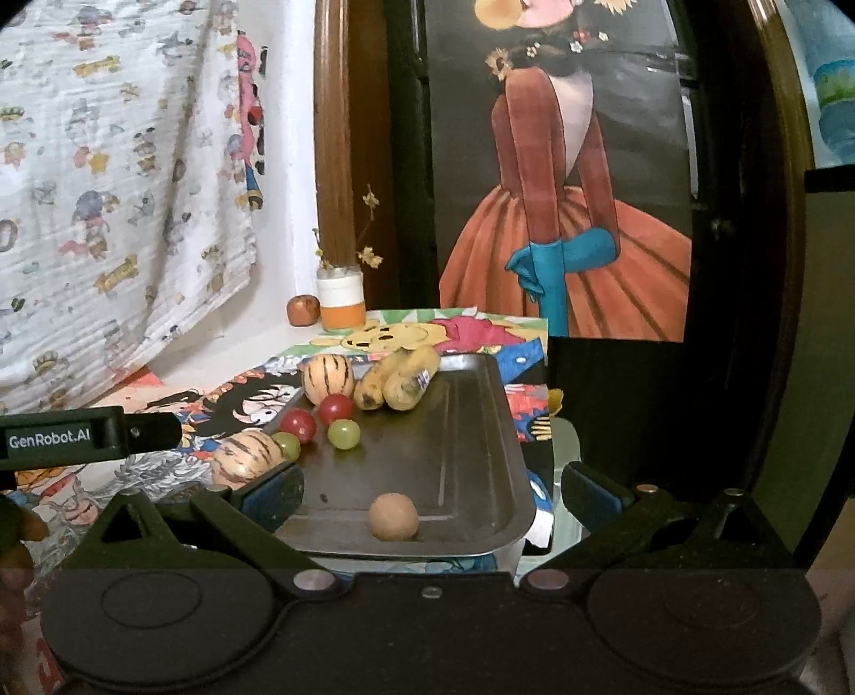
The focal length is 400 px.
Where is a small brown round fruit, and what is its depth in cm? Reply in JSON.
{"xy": [393, 517], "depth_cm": 19.2}
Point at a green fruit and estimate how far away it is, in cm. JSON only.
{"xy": [342, 433], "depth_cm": 29.8}
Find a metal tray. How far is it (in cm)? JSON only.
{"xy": [452, 454], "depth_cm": 28.0}
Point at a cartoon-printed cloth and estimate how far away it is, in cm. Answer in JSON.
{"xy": [126, 230], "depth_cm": 36.4}
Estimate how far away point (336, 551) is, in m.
0.177
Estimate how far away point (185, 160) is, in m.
0.450
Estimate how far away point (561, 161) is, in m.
0.751
